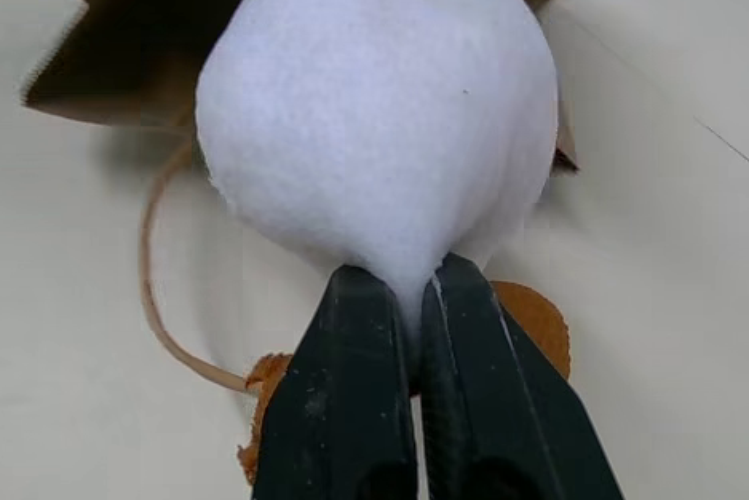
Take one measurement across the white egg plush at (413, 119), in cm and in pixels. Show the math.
Physical size ≈ 6.3 cm
Opposite edges: (239, 8), (536, 198)
Size in pixels = √((536 - 239)² + (198 - 8)²) = 353 px
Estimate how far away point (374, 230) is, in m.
0.084
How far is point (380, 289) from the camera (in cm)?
8.0
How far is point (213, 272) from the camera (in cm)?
22.2
